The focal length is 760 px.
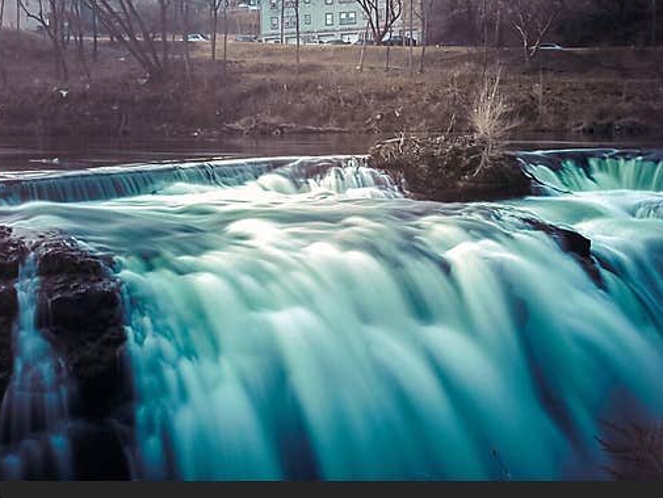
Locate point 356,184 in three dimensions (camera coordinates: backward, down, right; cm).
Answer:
(-1176, -101, 39)

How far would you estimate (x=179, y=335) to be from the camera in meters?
5.41

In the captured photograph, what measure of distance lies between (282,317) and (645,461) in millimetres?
2724

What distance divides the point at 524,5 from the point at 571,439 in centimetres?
3237

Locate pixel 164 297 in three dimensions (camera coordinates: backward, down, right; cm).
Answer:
(-574, 35, -123)

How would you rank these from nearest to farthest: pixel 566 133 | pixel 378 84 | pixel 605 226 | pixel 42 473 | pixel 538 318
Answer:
pixel 42 473 → pixel 538 318 → pixel 605 226 → pixel 566 133 → pixel 378 84

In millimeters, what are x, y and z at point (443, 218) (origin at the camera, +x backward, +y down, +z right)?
(-7974, -322, 1184)

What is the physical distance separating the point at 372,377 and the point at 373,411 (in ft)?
0.96

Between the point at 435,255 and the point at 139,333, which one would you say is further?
the point at 435,255

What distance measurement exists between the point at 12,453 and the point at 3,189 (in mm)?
5804

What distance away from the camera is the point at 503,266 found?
662 cm

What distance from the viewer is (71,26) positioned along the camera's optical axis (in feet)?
136

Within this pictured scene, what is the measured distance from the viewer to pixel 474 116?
37.2 ft

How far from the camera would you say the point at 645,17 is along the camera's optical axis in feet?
140

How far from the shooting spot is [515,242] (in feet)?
23.3

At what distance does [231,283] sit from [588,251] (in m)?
3.34

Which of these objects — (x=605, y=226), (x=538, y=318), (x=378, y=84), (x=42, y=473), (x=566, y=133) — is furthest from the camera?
(x=378, y=84)

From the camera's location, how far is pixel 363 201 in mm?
9731

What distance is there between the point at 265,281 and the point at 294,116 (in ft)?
70.9

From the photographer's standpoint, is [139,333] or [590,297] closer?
[139,333]

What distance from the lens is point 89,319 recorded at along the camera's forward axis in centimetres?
522

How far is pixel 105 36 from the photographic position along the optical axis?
51.4m

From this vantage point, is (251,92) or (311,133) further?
(251,92)
